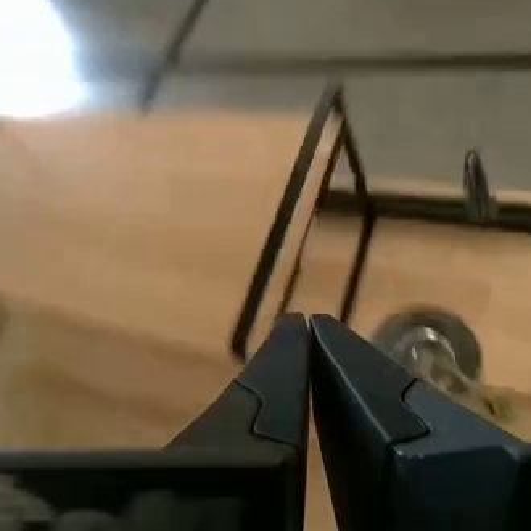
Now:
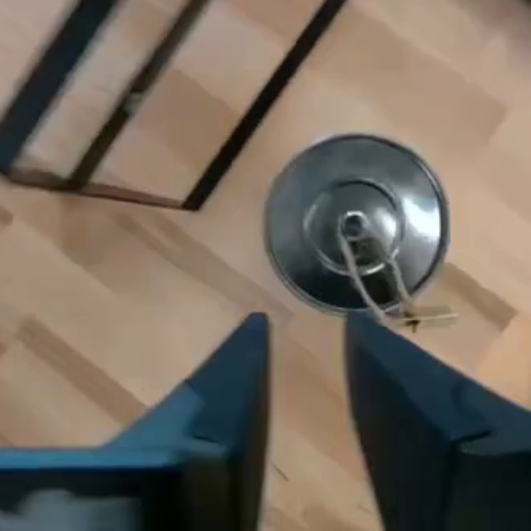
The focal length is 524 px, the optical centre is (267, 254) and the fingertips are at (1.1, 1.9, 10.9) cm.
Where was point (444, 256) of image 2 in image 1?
[482, 368]
